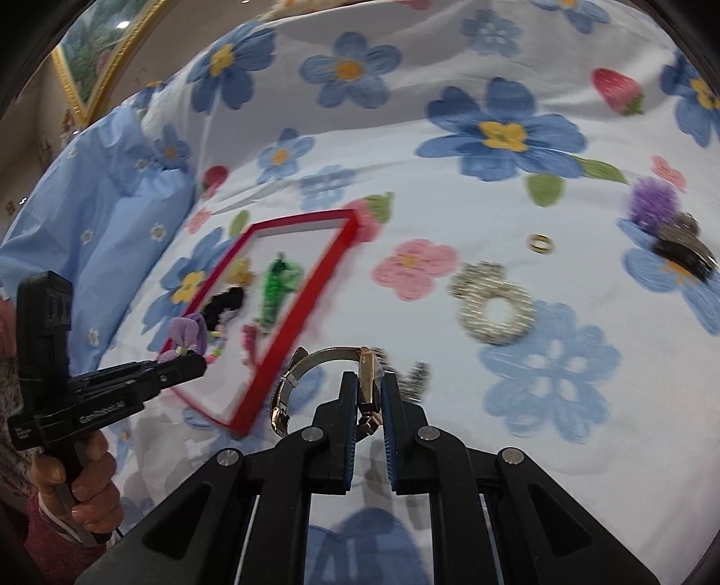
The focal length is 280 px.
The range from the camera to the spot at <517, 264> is 22 centimeters.
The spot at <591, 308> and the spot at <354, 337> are 20 centimeters apart.
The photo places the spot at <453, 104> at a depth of 36 centimeters.
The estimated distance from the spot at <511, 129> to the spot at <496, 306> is 34 centimeters.
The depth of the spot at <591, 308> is 17 centimeters.
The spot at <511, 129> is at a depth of 33 centimeters.
